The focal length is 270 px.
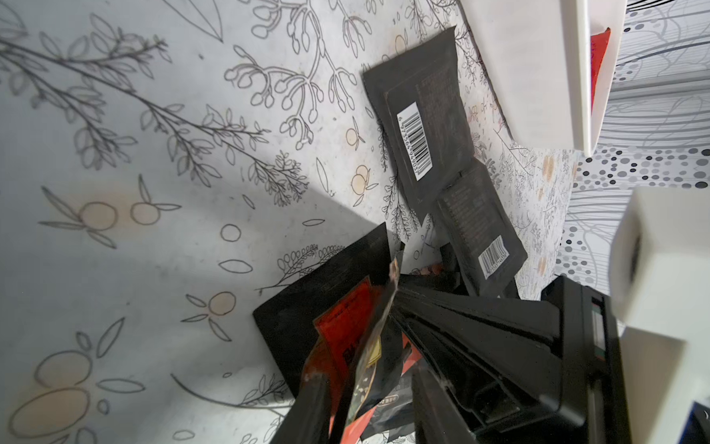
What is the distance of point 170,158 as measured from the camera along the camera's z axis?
0.078m

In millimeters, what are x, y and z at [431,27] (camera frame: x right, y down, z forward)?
(44, -103, 154)

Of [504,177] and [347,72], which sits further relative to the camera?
[504,177]

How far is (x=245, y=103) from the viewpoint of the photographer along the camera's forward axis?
9.0 cm

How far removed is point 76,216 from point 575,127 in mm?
282

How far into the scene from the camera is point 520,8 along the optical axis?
147 millimetres

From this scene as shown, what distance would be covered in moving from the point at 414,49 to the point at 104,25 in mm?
124

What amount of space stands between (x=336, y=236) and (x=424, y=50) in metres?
0.106

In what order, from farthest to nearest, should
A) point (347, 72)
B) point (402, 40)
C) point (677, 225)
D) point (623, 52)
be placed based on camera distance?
point (623, 52), point (402, 40), point (347, 72), point (677, 225)

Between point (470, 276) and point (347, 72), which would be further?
point (470, 276)

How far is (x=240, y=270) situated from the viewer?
0.315 feet

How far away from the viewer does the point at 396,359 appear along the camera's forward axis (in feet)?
0.497

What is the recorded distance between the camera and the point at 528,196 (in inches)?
13.65

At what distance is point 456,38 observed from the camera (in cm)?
17.4

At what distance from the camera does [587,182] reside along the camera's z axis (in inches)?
25.74

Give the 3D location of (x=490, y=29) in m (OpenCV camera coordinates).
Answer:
(0.085, -0.112, 0.168)

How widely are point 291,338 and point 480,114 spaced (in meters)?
0.204

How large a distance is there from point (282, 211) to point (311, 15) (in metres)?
0.068

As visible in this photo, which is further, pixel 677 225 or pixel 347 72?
pixel 347 72

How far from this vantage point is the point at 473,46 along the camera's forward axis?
0.622ft

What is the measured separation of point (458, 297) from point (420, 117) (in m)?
0.092

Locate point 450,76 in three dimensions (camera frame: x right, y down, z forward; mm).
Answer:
(60, -84, 167)

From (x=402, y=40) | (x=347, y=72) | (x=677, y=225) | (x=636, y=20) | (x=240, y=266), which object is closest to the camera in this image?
(x=677, y=225)
